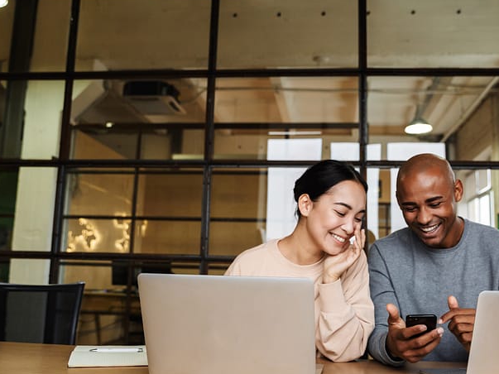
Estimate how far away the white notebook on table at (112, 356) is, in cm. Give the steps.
Edge pixels: (68, 357), (147, 356)
Actual size: about 21.1 cm
Apparent size = sqrt((147 - 68)^2 + (357 - 356)^2) = 79 px
Focal length: about 480 px
Depth = focal length * actual size / apparent size = 480 * 21.1 / 79 = 128.2 cm
